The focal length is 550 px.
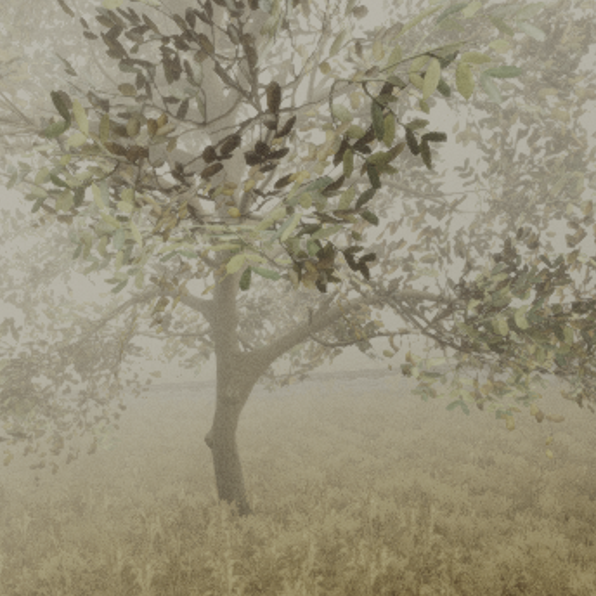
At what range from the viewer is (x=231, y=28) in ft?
12.1

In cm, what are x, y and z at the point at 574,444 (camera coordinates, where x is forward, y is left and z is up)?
(1130, -528, -295)

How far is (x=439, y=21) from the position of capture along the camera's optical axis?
310 centimetres

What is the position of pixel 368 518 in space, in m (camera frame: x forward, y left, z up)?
(7.85, -1.00, -3.23)

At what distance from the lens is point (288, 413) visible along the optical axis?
1724cm

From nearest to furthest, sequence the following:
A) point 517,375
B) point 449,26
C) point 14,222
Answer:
point 449,26
point 517,375
point 14,222

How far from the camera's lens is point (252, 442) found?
13.9 metres

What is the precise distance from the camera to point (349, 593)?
5898 mm

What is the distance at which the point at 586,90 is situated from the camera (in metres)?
8.59

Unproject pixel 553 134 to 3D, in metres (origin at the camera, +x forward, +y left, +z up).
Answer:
(10.06, -3.96, 2.47)

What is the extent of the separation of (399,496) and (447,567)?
3.34 meters

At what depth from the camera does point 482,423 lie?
13.5m

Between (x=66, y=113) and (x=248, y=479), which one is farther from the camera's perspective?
(x=248, y=479)

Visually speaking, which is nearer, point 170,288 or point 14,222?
point 170,288

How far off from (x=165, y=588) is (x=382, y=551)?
2.80 m

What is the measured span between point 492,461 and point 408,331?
18.9ft

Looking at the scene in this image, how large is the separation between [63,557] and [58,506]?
7.23 ft

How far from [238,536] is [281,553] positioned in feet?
2.53

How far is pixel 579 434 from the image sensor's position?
1250 cm

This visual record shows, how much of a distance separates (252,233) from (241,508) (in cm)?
568

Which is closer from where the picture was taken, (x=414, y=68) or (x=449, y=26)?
(x=449, y=26)

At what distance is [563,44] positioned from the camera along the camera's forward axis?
9032mm

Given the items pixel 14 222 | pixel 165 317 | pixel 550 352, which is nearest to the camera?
pixel 550 352
